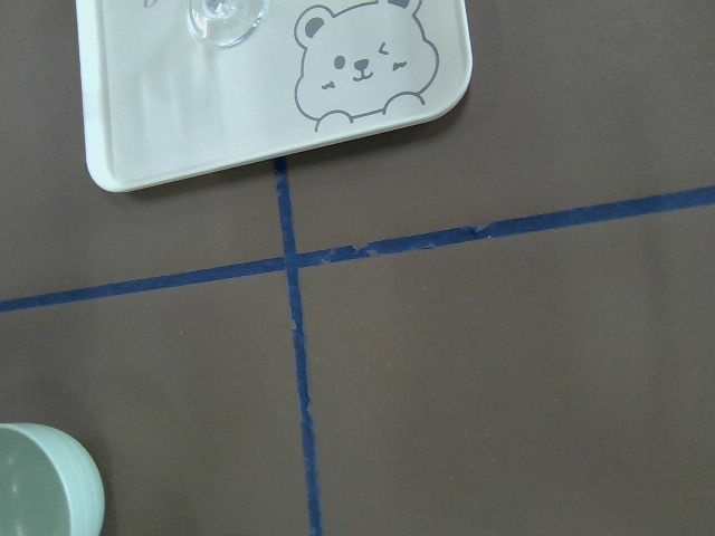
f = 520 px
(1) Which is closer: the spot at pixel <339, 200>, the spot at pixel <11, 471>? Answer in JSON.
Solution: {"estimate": "spot at pixel <339, 200>"}
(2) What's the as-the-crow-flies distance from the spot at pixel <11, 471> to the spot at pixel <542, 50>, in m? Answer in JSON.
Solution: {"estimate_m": 0.51}
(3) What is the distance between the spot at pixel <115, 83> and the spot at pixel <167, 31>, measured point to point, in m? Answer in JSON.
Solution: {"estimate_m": 0.06}
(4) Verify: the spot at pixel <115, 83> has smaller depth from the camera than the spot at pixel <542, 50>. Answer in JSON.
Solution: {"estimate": false}
